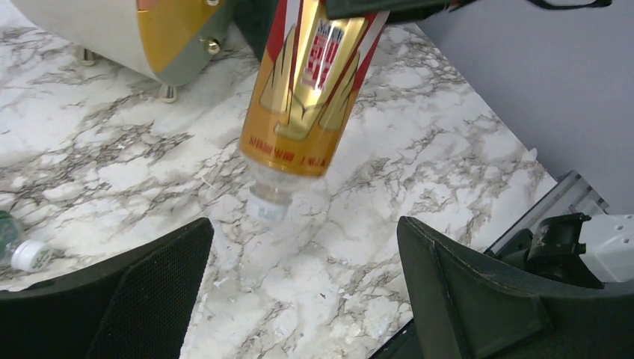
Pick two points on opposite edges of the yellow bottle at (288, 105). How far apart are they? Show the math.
Actual size ≈ 6.2 cm
Edge pixels: (252, 95), (346, 123)
Apparent size = sqrt((346 - 252)^2 + (123 - 95)^2) = 98 px
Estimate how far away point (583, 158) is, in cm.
62.0
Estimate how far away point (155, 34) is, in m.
0.341
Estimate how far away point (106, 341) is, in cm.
7.5
